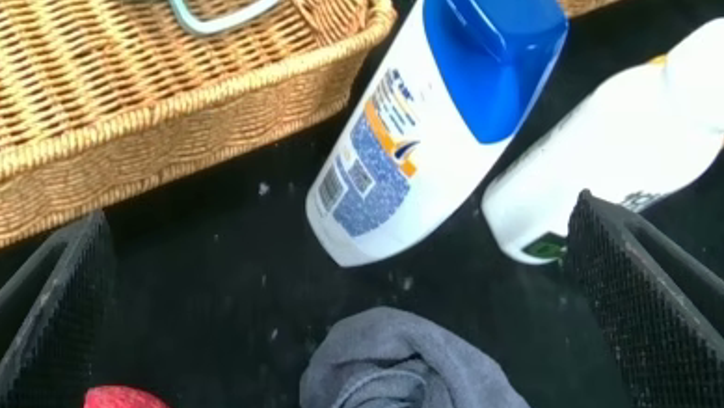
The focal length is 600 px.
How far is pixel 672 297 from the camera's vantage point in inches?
3.69

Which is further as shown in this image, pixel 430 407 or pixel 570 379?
pixel 570 379

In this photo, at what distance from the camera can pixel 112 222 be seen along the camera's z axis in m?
0.279

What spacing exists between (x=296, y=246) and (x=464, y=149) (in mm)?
126

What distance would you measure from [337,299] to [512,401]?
0.315 ft

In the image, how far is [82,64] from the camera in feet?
1.002

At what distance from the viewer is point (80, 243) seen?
0.102 m

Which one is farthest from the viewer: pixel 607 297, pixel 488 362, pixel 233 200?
pixel 233 200

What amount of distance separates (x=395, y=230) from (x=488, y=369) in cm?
7.0

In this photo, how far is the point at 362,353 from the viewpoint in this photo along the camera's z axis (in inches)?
9.91

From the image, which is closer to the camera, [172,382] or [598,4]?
[172,382]

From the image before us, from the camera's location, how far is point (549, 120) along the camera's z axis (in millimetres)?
411

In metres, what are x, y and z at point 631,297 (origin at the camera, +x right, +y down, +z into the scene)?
(0.044, 0.016, 0.103)

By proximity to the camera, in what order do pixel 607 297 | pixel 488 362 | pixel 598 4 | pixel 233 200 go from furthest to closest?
pixel 598 4, pixel 233 200, pixel 488 362, pixel 607 297

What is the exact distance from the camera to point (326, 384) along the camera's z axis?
0.832 feet

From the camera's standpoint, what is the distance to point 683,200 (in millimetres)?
420

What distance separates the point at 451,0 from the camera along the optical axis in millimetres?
187

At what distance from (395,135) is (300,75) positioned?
8.2cm

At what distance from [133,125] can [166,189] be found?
0.068 metres

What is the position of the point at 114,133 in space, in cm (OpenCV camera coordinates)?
(-9.7, -2.8, 22.9)

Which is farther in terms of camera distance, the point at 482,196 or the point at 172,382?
the point at 482,196

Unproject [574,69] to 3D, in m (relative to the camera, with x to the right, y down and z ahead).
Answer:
(0.144, -0.091, 0.440)

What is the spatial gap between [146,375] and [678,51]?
254 millimetres
